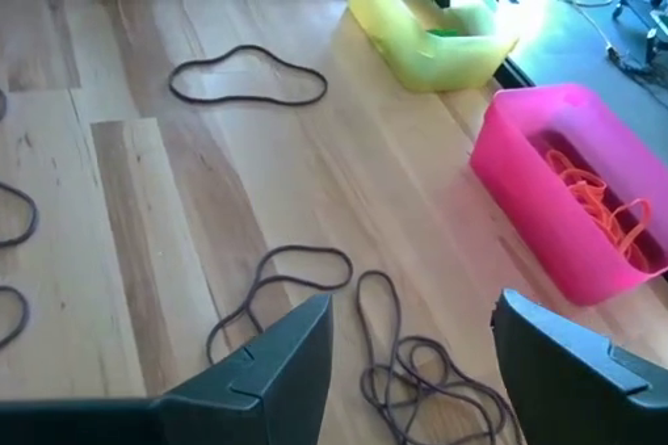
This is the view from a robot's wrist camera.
1. Give me the range from the camera to the pink basket at (541, 118).
A: 29.2 inches
B: 16.1 inches
C: 53.0 inches
D: 96.1 inches
B
2. Measure longest side of the pink basket at (541, 118).
A: 4.5 inches
B: 13.1 inches
C: 22.3 inches
D: 7.7 inches
D
3. Tell me the distance from the camera to the yellow basket at (444, 46).
A: 15.3 inches
B: 7.0 inches
A
